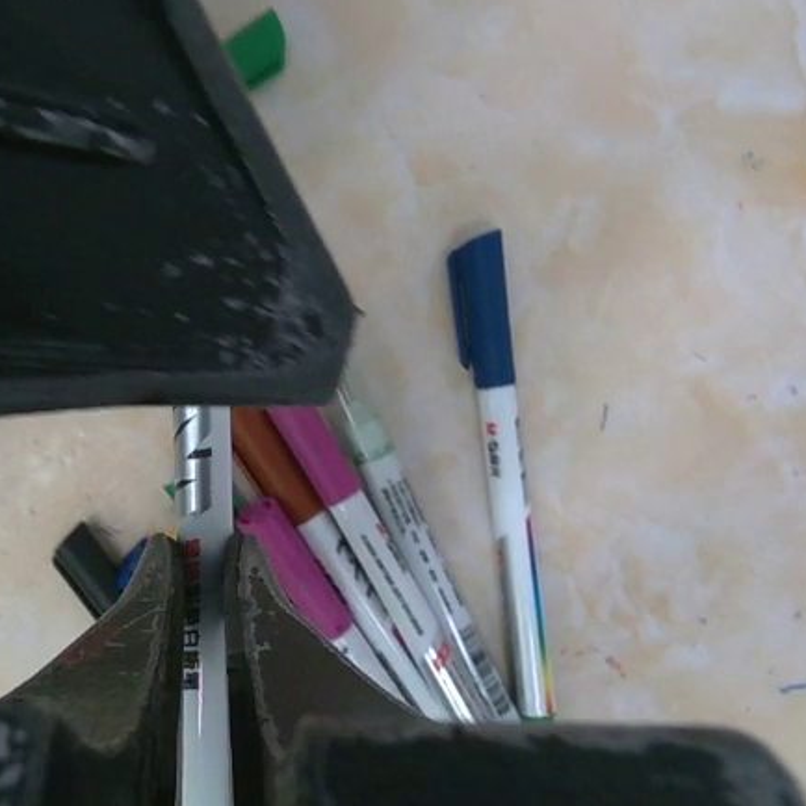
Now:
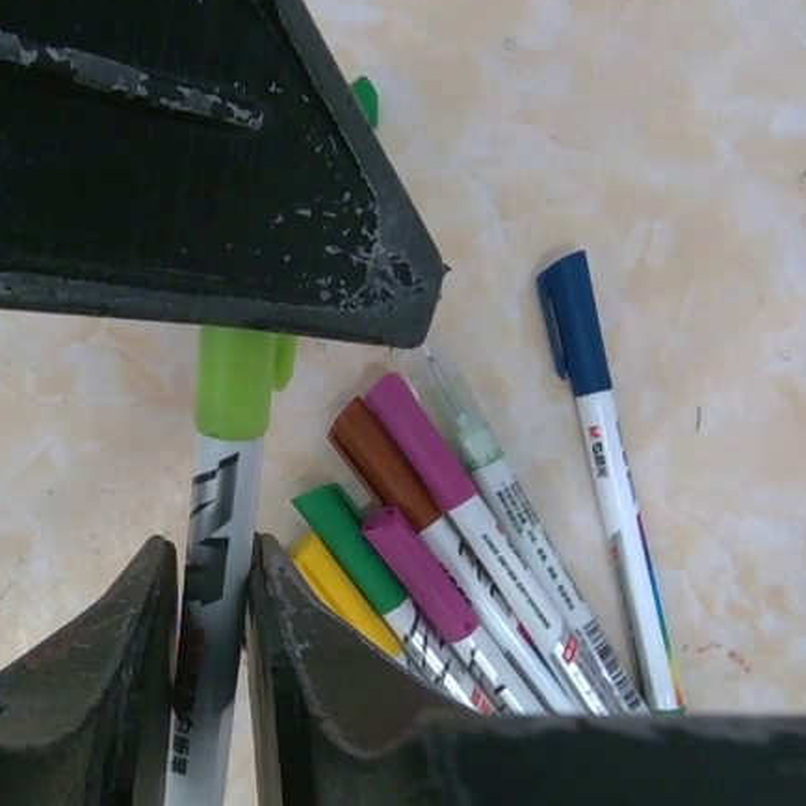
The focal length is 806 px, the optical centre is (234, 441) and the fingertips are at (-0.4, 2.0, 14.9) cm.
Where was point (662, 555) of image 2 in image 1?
[551, 558]
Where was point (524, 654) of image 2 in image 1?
[397, 657]
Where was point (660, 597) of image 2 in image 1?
[541, 603]
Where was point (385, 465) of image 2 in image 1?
[265, 453]
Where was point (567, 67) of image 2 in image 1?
[505, 13]
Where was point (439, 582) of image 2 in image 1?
[312, 580]
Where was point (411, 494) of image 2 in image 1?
[291, 486]
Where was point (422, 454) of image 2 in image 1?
[305, 445]
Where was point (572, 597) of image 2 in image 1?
[451, 600]
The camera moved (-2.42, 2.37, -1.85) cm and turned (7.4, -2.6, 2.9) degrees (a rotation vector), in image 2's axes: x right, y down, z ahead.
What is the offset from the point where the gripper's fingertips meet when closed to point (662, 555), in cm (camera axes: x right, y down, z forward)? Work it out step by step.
Match in image 1: (551, 558)
Lens distortion: small
Without the rotation = (551, 558) rotated by (-7.4, 2.6, -2.9) degrees = (612, 652)
Parallax in y = 652 - 555 = 97 px
Pixels from centre = 652 - 441 = 211 px
Depth = (focal length * move down - pixels from centre * move ahead) / parallax = (806 * 2.37 - 211 * (-1.85)) / 97 = (1910.22 - (-390.35)) / 97 = 2300.57 / 97 = 23.7 cm
Right of the camera = (x - centre x) * depth / focal length = (662 - 234) * 23.7 / 806 = 12.6 cm
Down from the camera = (y - centre y) * depth / focal length = (555 - 441) * 23.7 / 806 = 3.4 cm
From the fingertips = (right, down, depth) - fingertips = (12.6, 3.4, 23.7) - (-0.4, 2.0, 14.9) = (13.0, 1.4, 8.8) cm
Between the fingers? no
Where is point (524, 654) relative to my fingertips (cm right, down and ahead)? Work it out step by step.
Match in image 1: (397, 657)
Lens distortion: small
Without the rotation = (397, 657) rotated by (-7.4, 2.6, -2.9) degrees = (458, 766)
Parallax in y = 766 - 654 = 112 px
Pixels from centre = 766 - 441 = 325 px
Depth = (focal length * move down - pixels from centre * move ahead) / parallax = (806 * 2.37 - 325 * (-1.85)) / 112 = (1910.22 - (-601.25)) / 112 = 2511.47 / 112 = 22.4 cm
Right of the camera = (x - centre x) * depth / focal length = (524 - 234) * 22.4 / 806 = 8.1 cm
Down from the camera = (y - centre y) * depth / focal length = (654 - 441) * 22.4 / 806 = 5.9 cm
From the fingertips = (right, down, depth) - fingertips = (8.1, 5.9, 22.4) - (-0.4, 2.0, 14.9) = (8.5, 3.9, 7.5) cm
Between the fingers? no
